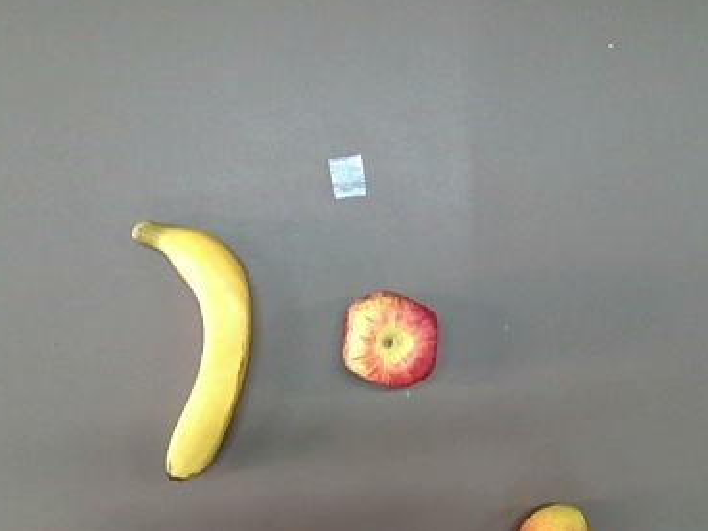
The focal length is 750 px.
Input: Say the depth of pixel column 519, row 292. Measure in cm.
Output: 56.3 cm
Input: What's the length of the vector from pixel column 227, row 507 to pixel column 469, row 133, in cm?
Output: 33.6 cm
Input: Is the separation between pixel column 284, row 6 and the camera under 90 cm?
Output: yes
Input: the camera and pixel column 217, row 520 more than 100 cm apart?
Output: no
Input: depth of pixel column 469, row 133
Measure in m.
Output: 0.562 m
